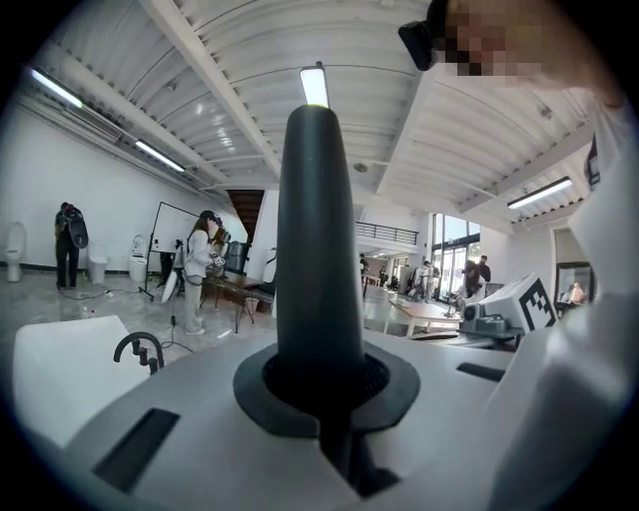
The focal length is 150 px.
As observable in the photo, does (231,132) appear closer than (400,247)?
Yes

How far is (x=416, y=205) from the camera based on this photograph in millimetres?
2620

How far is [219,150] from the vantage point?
7.199 feet

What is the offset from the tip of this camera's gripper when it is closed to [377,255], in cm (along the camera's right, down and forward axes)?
(207.0, 13.7, 506.0)

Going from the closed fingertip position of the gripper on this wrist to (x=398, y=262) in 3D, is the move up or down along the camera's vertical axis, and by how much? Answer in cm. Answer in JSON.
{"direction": "down", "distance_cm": 43.0}

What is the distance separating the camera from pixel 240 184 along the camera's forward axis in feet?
10.386

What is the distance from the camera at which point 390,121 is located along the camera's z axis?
1300 millimetres

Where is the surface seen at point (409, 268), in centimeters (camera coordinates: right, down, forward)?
(347.8, 70.9, 528.4)

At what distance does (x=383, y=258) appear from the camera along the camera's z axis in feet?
17.167

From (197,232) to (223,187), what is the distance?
2.551m

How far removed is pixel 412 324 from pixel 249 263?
3230mm

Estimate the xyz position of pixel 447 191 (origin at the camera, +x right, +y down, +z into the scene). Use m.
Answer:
(2.413, -1.126, 2.219)

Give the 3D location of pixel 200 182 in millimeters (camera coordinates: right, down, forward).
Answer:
(-3307, -1901, 3301)

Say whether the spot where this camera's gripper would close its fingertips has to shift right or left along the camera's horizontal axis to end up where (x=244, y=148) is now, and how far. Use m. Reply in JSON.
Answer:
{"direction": "left", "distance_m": 1.332}

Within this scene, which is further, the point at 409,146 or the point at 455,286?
the point at 455,286

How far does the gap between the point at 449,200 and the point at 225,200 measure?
6092mm

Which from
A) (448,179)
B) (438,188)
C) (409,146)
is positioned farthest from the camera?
(438,188)

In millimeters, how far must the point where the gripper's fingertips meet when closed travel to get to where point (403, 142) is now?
2094

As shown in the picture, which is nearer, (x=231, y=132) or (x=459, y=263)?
(x=231, y=132)

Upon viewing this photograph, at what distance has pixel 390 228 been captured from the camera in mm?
5089

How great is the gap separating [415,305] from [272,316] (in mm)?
2672

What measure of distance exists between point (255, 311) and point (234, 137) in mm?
3025

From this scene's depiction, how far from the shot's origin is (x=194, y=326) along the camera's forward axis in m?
1.525

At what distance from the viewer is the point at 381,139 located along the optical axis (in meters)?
1.619

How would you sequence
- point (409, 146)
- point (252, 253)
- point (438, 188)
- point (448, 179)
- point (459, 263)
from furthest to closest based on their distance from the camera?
point (459, 263) → point (252, 253) → point (438, 188) → point (448, 179) → point (409, 146)

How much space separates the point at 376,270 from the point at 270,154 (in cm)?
467.7

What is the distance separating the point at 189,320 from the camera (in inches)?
58.74
